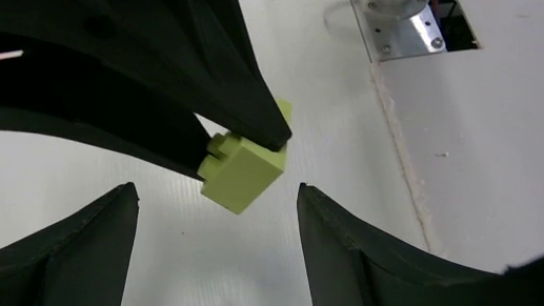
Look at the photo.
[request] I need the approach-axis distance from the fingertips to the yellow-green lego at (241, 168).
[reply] 0.5 in
